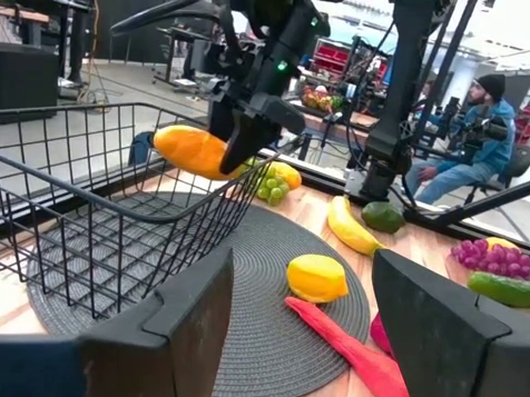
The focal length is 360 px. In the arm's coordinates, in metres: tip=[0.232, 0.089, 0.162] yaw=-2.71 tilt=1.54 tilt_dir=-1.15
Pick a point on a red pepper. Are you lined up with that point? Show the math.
Red pepper: pixel (378, 370)
Going straight down, the gripper lands: below the image
Gap right in the image: about 0.125 m
Gap up in the image: about 0.145 m
Image right, in the arm's axes = (cos(yaw), sin(yaw)) = (cos(-2.71), sin(-2.71)) = (-0.908, -0.418)
Image up, in the arm's axes = (-sin(yaw), cos(yaw)) = (0.418, -0.908)
Move = gap right * image right + gap up * image up = 0.125 * (-0.908, -0.418) + 0.145 * (0.418, -0.908) = (-0.053, -0.184) m
New position = tip + move = (0.232, 0.089) + (-0.053, -0.184) = (0.179, -0.095) m
Distance to move = sqrt((-0.053)^2 + (-0.184)^2) = 0.191 m
Lined up (within 0.02 m)? 0.191 >= 0.02, so no
